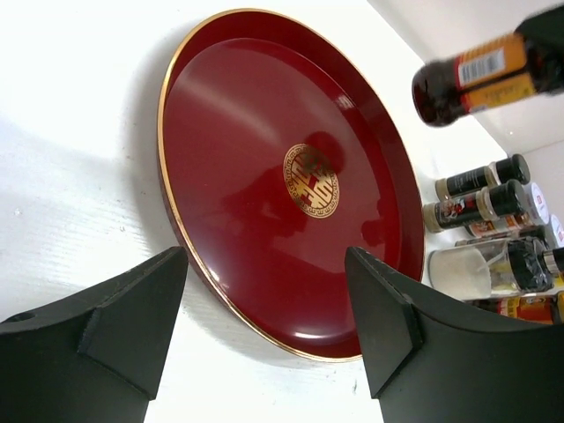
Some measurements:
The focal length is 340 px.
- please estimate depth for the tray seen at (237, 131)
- I'd estimate 0.268 m.
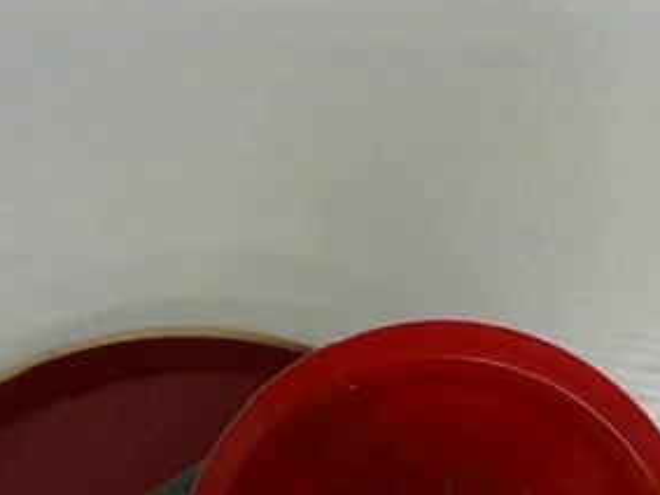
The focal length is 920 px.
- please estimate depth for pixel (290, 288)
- I'd estimate 0.341 m.
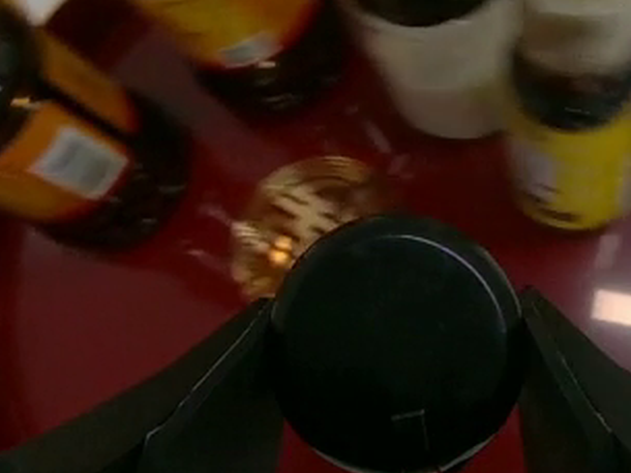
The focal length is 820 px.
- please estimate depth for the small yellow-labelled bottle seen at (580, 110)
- I'd estimate 0.187 m.
